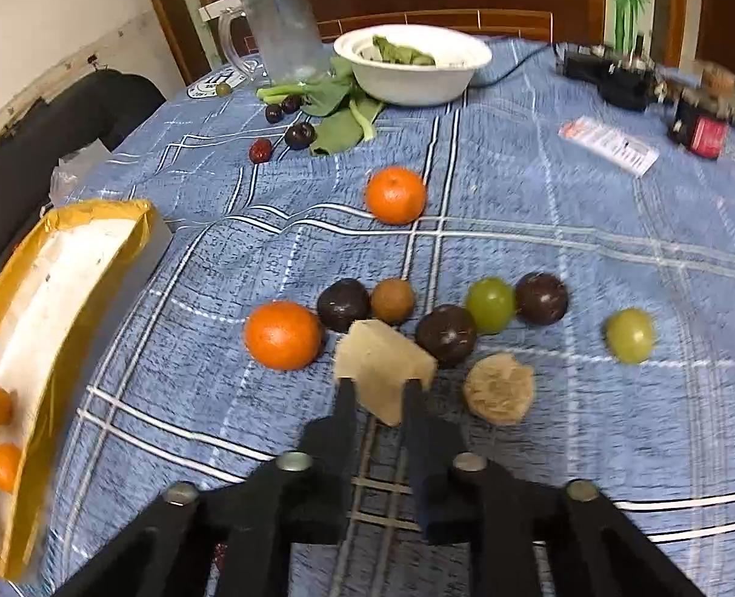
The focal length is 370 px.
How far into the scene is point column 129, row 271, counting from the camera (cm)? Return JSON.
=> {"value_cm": 21.7}
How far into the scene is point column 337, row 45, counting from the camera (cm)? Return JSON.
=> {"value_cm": 29.6}
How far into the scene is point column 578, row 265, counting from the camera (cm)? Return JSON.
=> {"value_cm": 18.2}
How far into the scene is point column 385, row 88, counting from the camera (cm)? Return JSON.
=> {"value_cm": 29.5}
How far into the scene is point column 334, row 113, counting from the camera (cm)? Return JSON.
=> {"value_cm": 33.4}
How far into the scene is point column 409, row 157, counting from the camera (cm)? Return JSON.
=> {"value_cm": 26.1}
